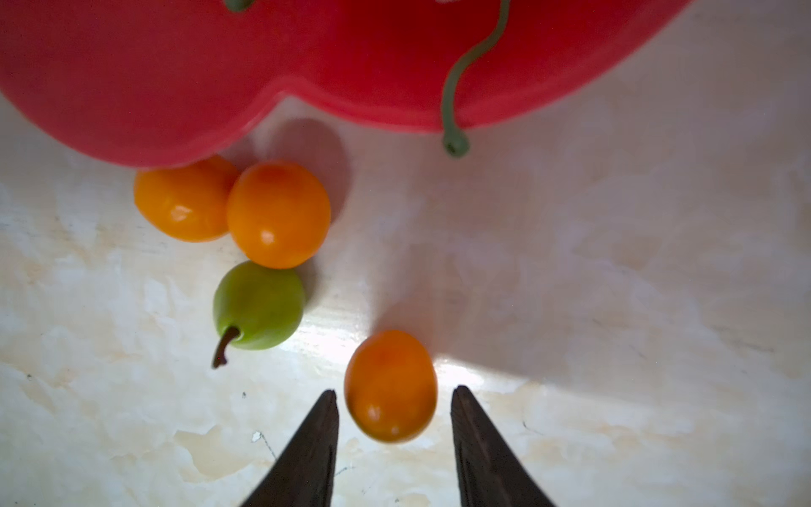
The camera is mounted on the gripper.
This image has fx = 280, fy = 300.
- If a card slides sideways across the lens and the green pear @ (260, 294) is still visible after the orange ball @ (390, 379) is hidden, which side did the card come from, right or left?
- right
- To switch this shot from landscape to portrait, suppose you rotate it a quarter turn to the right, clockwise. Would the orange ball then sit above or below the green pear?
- below
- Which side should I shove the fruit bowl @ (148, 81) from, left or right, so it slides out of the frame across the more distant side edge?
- left
